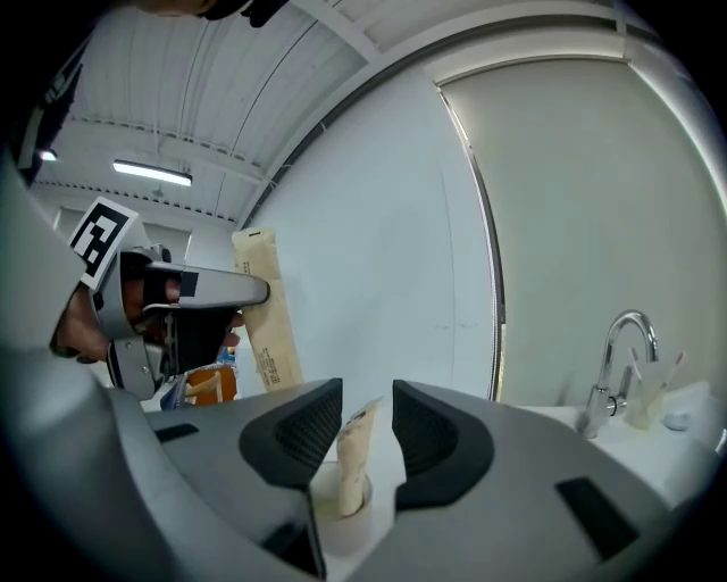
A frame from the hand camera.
Can the camera see the paper-wrapped toothbrush right now? Return a boolean. True
Need depth of the spot at pixel (489, 273) from the camera. Around 39.4 cm.
